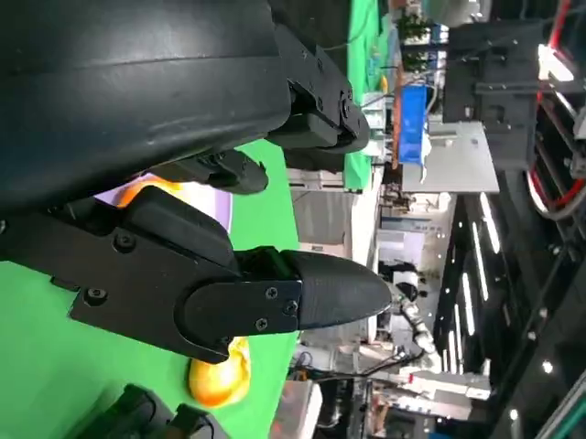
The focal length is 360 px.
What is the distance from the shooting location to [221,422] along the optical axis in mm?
460

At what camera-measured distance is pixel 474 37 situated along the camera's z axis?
2.197 meters

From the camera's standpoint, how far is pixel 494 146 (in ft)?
7.236

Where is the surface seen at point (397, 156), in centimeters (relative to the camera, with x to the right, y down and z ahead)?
(32.2, -20.8, 116.5)

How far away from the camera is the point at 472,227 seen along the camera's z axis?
5834 millimetres

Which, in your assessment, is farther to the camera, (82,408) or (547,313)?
(547,313)

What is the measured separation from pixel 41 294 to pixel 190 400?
229 millimetres

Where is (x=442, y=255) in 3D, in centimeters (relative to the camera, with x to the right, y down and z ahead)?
(240.7, 57.9, 598.7)

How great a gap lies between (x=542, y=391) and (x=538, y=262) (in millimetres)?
1649

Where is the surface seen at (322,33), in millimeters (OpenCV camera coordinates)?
(62, -468, 890)

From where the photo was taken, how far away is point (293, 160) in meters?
1.160

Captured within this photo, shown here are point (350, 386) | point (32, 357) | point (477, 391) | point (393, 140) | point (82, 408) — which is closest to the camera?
point (32, 357)

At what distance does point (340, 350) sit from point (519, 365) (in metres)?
3.688

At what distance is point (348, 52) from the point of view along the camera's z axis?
90.3 centimetres

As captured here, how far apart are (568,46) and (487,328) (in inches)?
166.15

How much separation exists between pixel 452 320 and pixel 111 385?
645.0cm

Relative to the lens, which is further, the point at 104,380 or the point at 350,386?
the point at 350,386

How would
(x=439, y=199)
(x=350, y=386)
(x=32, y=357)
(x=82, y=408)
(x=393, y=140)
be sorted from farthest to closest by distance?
(x=439, y=199) → (x=350, y=386) → (x=393, y=140) → (x=82, y=408) → (x=32, y=357)

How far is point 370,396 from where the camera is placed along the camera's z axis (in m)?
2.917

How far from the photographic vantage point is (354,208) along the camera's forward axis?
1270 mm

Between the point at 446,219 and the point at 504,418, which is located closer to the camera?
the point at 504,418

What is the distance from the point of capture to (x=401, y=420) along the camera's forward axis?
293.3 cm

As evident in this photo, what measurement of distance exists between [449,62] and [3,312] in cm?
256.0
